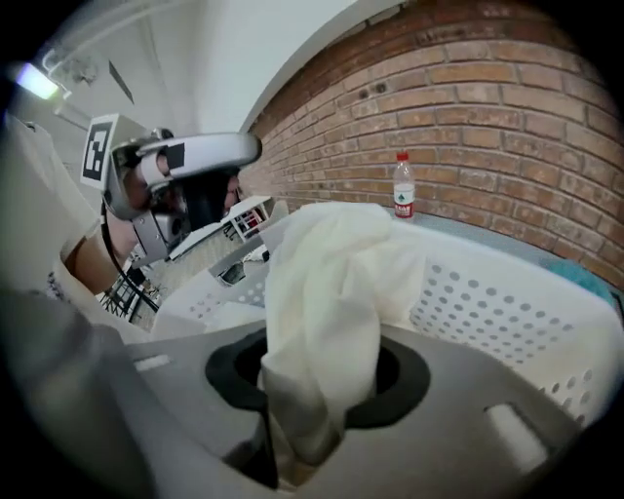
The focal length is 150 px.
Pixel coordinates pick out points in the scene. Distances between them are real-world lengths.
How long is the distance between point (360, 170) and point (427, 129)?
0.311m

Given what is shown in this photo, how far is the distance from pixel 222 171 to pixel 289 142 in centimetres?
92.2

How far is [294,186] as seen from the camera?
1079mm

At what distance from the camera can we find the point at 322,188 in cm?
85.3

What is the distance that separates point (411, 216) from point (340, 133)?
450 mm

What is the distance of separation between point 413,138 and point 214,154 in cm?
53.4

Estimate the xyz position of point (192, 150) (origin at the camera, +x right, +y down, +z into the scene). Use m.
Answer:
(-0.092, -0.070, 0.079)

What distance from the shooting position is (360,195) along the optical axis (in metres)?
0.666

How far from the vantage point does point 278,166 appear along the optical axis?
108.5 centimetres

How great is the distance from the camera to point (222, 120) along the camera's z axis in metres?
1.009

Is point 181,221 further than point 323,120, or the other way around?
point 323,120

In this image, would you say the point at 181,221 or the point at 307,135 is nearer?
the point at 181,221

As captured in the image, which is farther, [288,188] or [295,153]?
[288,188]

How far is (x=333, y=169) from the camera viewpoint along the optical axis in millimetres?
692

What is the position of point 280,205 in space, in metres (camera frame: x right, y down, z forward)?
(-0.283, -0.315, 1.124)

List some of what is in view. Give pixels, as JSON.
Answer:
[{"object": "cream cloth", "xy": [327, 283]}]

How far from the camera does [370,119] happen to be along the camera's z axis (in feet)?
1.345

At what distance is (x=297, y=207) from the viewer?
1.235 m
